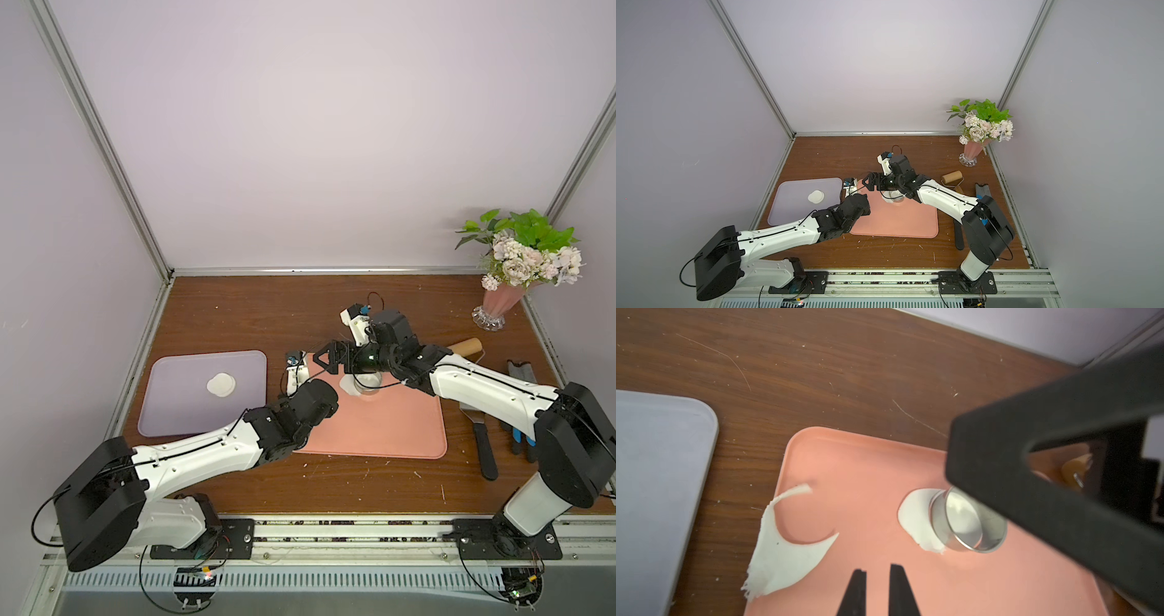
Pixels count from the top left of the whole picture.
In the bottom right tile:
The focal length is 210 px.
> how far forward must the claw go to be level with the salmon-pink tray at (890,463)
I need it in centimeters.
16.7 cm
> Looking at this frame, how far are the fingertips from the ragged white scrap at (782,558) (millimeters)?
118 mm
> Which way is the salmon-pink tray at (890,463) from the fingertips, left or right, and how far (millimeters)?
31 mm right
